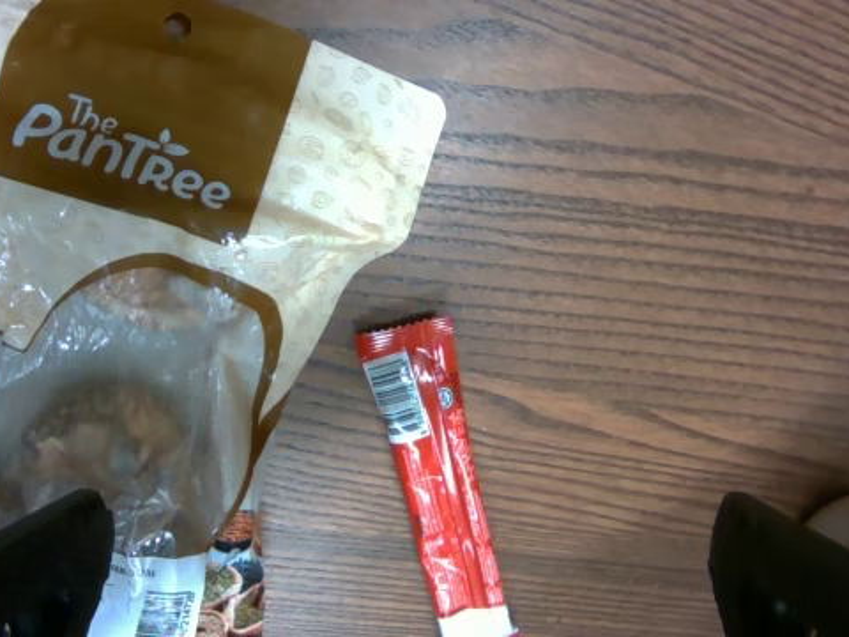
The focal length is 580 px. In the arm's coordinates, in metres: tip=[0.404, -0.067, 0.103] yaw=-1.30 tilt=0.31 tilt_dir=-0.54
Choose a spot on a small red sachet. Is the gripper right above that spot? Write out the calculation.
Small red sachet: at (409, 356)
Going straight down, the gripper lands at: (329, 341)
Error right in the image ≈ 0.026 m
Error up in the image ≈ -0.004 m
Image right, in the arm's axes = (cos(yaw), sin(yaw)) = (cos(-1.30), sin(-1.30)) = (0.267, -0.964)
Image up, in the arm's axes = (-sin(yaw), cos(yaw)) = (0.964, 0.267)
Move = error right × image right + error up × image up = 0.026 × (0.267, -0.964) + (-0.004) × (0.964, 0.267) = (0.003, -0.026) m
New position = tip + move = (0.404, -0.067) + (0.003, -0.026) = (0.407, -0.093) m
Distance to move = √(0.003² + (-0.026)²) = 0.026 m
Lined up (within 0.02 m)? 0.026 ≥ 0.02, so no
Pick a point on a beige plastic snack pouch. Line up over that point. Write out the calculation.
Beige plastic snack pouch: at (133, 167)
Going straight down, the gripper lands at: (329, 341)
Error right in the image ≈ -0.053 m
Error up in the image ≈ 0.057 m
Image right, in the arm's axes = (cos(yaw), sin(yaw)) = (cos(-1.30), sin(-1.30)) = (0.267, -0.964)
Image up, in the arm's axes = (-sin(yaw), cos(yaw)) = (0.964, 0.267)
Move = error right × image right + error up × image up = -0.053 × (0.267, -0.964) + 0.057 × (0.964, 0.267) = (0.041, 0.066) m
New position = tip + move = (0.404, -0.067) + (0.041, 0.066) = (0.445, -0.001) m
Distance to move = √(0.041² + 0.066²) = 0.078 m
Lined up already (within 0.02 m)? 0.078 ≥ 0.02, so no
